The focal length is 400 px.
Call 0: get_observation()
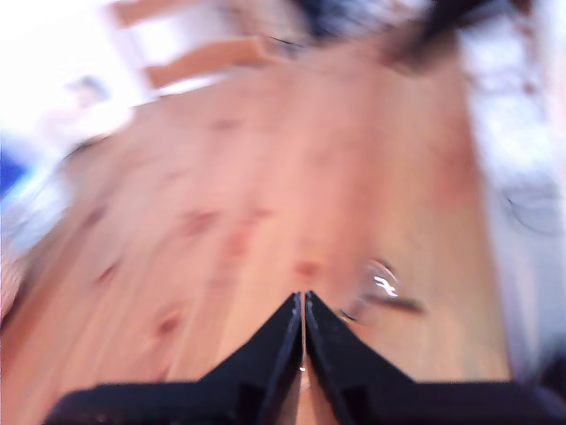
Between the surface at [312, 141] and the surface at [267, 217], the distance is five inches.
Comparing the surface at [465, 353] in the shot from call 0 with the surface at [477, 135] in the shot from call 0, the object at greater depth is the surface at [477, 135] in the shot from call 0.
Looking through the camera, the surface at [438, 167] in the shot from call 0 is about fifteen inches away.
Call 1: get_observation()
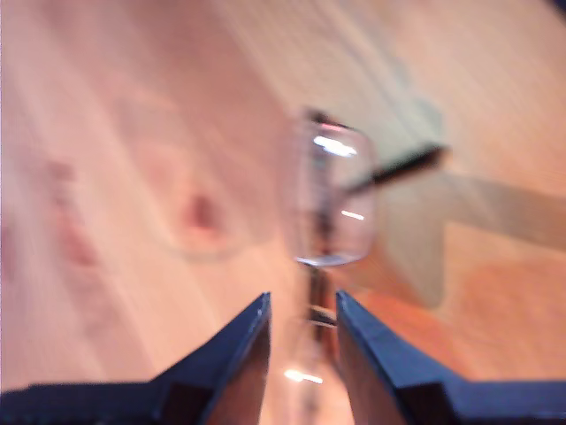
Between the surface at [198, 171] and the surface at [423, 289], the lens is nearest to the surface at [423, 289].
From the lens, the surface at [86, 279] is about ten inches away.
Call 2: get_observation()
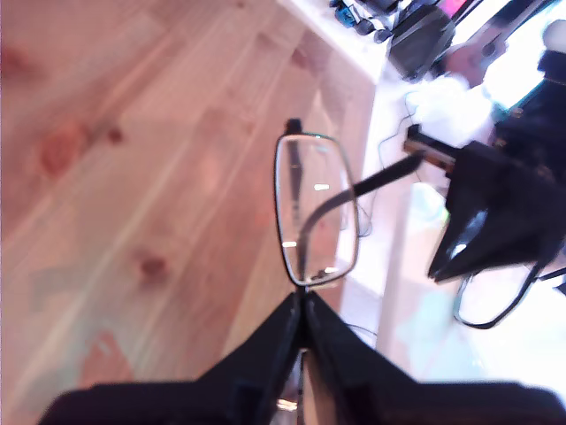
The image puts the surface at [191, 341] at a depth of ten inches.
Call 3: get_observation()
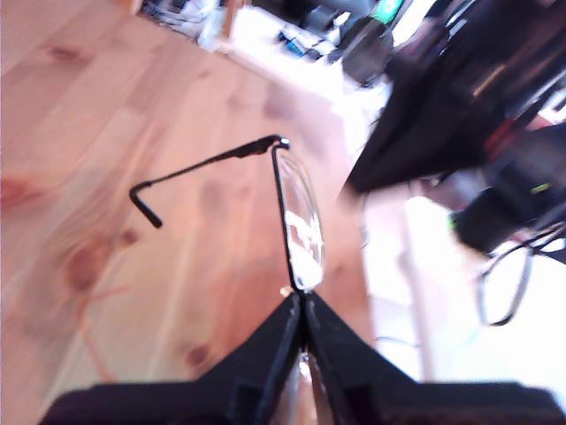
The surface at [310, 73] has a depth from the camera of fifty-six inches.
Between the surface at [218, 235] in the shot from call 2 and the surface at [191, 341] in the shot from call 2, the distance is three inches.
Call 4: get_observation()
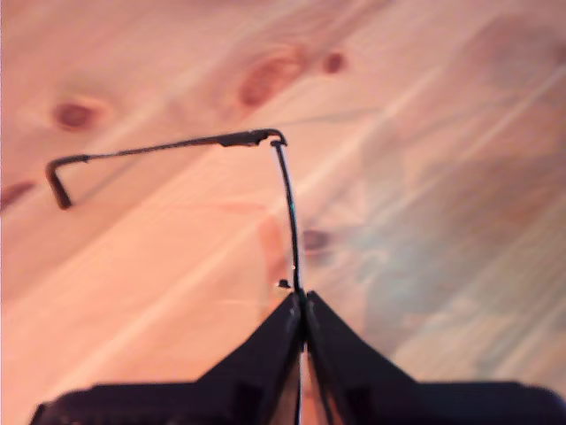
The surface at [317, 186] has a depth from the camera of eight inches.
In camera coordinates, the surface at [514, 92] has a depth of nine inches.
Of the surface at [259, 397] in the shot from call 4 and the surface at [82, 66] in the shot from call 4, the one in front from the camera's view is the surface at [259, 397] in the shot from call 4.
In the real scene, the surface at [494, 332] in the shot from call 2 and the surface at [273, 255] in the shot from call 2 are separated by eleven inches, point to point.
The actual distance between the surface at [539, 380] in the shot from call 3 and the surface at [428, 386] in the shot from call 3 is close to eighteen inches.
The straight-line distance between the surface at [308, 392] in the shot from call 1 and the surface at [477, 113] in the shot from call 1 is five inches.
